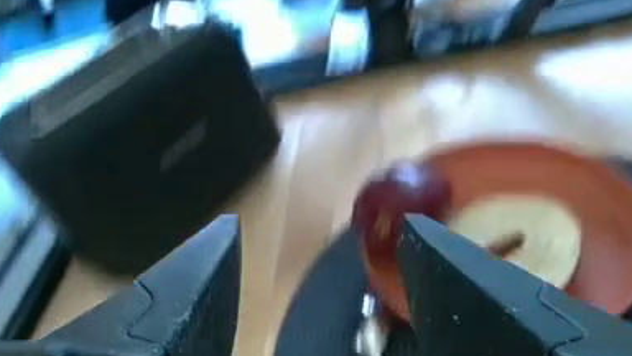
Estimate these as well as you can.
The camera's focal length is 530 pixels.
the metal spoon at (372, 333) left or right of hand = right
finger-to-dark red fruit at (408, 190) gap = 285 mm
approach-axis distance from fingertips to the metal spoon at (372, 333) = 215 mm
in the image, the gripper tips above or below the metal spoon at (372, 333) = above
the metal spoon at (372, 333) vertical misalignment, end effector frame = down 205 mm
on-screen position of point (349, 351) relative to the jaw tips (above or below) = below
